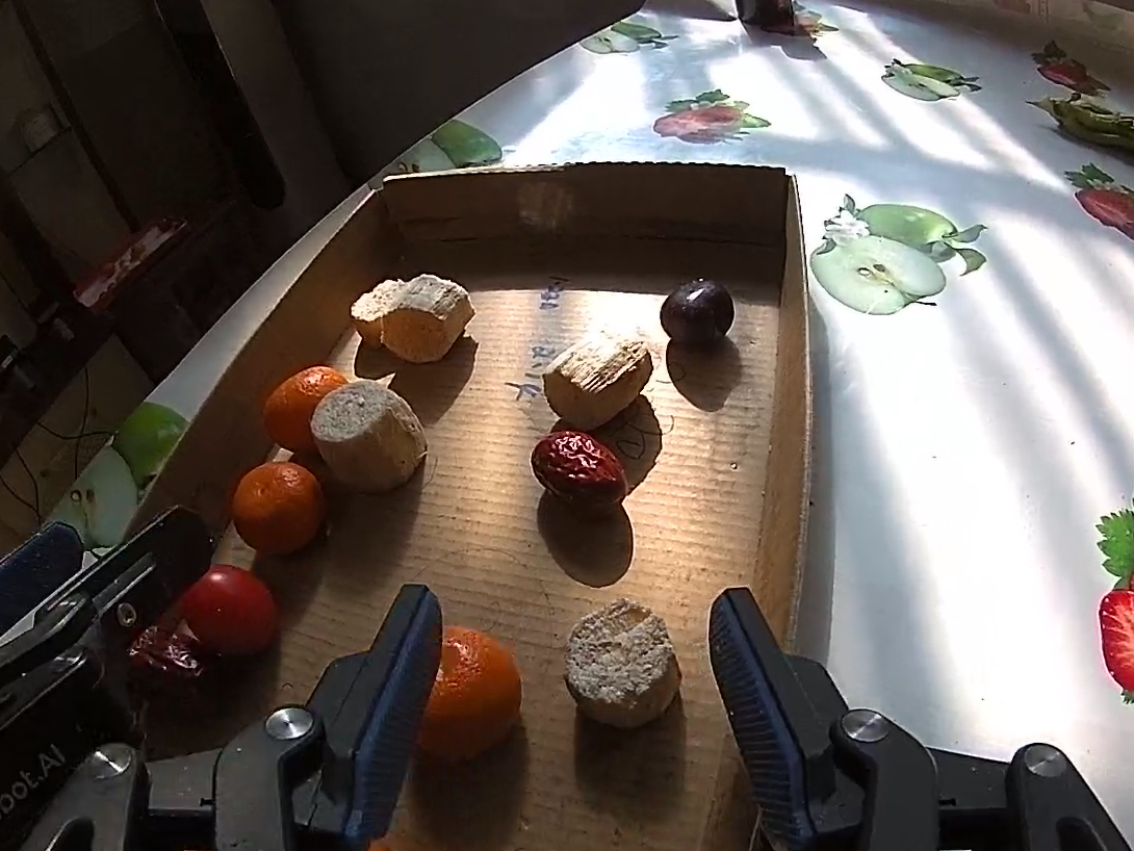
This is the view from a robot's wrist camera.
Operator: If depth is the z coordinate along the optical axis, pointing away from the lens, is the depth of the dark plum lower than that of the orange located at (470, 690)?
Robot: no
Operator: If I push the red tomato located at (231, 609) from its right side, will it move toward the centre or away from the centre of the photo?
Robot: away from the centre
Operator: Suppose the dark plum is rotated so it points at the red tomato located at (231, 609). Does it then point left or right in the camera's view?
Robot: left
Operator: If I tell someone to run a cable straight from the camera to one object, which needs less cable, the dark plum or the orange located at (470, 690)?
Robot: the orange
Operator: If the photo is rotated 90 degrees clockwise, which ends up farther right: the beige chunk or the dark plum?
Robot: the dark plum
